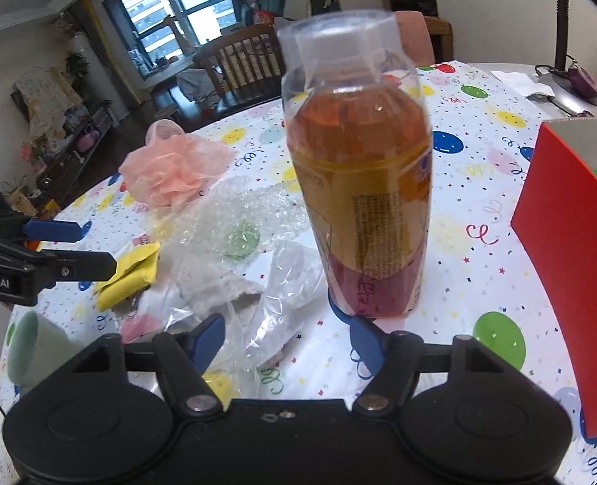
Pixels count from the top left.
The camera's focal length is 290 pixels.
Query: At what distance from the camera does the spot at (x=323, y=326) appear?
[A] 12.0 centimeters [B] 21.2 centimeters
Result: B
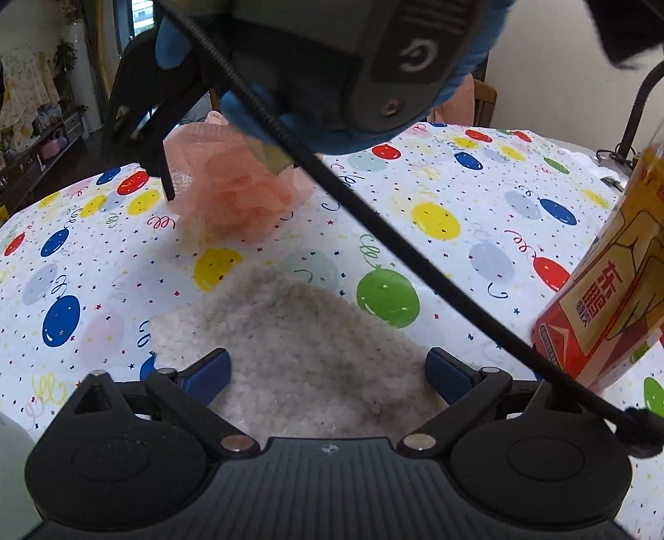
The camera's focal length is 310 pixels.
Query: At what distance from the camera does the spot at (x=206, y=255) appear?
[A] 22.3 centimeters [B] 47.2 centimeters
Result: A
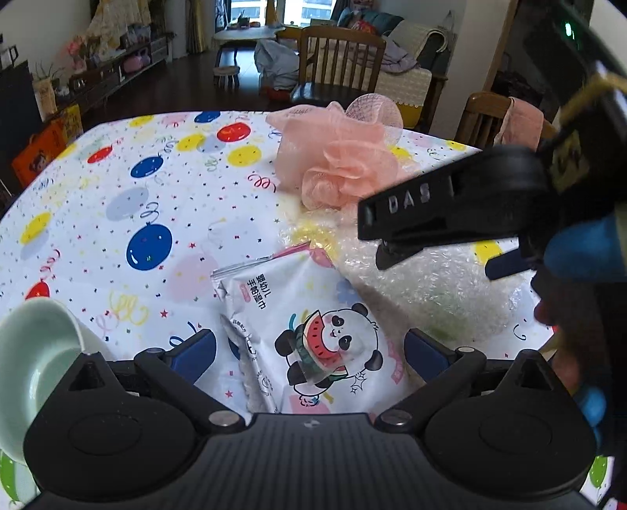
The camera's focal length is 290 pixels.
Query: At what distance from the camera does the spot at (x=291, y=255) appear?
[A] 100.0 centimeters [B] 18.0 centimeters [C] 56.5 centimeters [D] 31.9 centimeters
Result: B
